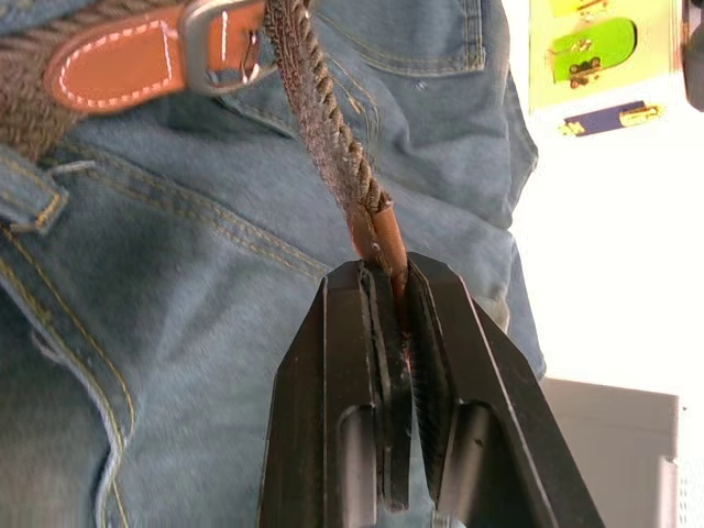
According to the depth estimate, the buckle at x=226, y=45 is 0.123 m from the camera.
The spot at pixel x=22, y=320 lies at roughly 0.109 m from the camera.
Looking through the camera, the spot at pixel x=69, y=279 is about 0.114 m away.
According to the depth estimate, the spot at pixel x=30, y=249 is 0.108 m from the camera.
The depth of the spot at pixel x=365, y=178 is 0.080 m.
